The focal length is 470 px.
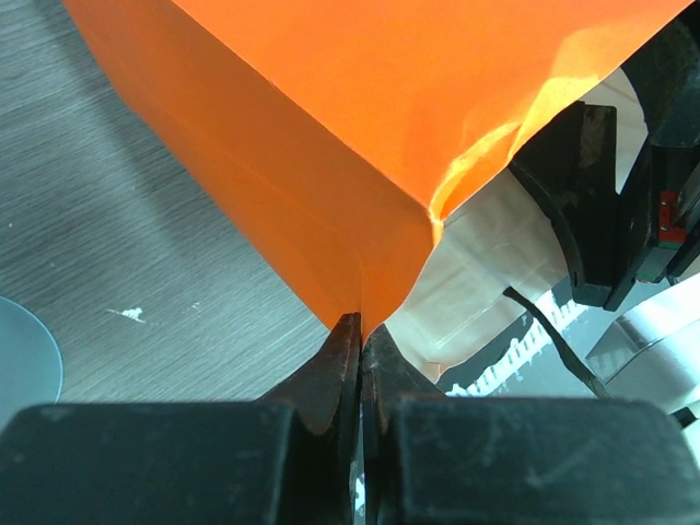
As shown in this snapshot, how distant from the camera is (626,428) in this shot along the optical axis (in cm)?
3.2

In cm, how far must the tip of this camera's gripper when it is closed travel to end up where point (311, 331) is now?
21.5

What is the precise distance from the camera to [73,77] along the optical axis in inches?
11.02

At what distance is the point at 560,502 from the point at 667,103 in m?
0.119

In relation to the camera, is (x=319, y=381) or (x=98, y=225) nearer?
(x=319, y=381)

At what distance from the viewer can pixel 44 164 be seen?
27.9cm

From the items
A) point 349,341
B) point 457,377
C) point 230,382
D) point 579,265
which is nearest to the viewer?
point 349,341

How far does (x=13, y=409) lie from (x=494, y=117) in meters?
0.318

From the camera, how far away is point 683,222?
0.146 metres

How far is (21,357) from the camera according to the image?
281 millimetres

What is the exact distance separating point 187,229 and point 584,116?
0.243 meters

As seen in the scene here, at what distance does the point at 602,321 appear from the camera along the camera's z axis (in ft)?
1.627

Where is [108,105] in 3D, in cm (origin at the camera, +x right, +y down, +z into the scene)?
(-14.5, -9.4, 28.8)

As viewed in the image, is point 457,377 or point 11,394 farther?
point 457,377

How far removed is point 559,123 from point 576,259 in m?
0.070

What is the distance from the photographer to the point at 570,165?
0.682 feet

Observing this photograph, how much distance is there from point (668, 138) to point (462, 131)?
0.231ft

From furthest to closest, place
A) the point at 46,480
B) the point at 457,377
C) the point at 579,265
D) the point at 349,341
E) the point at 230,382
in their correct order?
the point at 457,377
the point at 230,382
the point at 579,265
the point at 349,341
the point at 46,480

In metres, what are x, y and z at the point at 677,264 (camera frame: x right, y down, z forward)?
(0.111, 0.001, 0.154)

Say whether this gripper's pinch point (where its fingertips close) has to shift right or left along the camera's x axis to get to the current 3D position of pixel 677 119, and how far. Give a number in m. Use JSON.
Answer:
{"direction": "right", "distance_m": 0.078}

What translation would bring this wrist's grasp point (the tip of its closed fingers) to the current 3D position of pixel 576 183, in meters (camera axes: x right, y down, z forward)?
(0.097, -0.054, 0.054)

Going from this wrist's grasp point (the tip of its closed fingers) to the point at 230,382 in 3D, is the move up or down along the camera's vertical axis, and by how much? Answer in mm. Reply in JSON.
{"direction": "down", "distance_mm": 66}

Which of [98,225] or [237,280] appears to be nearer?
[98,225]

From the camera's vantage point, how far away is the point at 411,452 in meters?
0.032

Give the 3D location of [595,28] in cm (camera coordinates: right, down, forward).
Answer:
(5.0, -4.8, 9.5)

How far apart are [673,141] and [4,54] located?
1.056 ft

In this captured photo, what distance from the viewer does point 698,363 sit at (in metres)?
0.104
